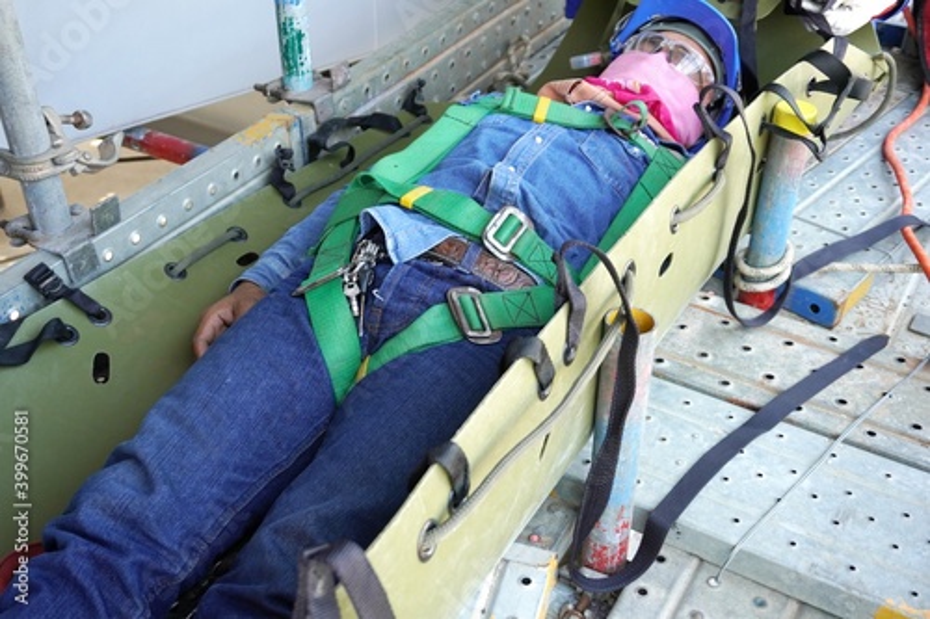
Operator: Would you say the metal pipe seen at (622, 491) is wider than 0.2 ft?
Robot: no
Operator: how long is the thing, the metal pipe seen at (622, 491)
Robot: 0.9 ft
Operator: How long is the strap buckle seen at (471, 315) in reality?
Robot: 0.2 ft
Operator: i need the depth for the strap buckle seen at (471, 315)
Robot: 5.4 ft
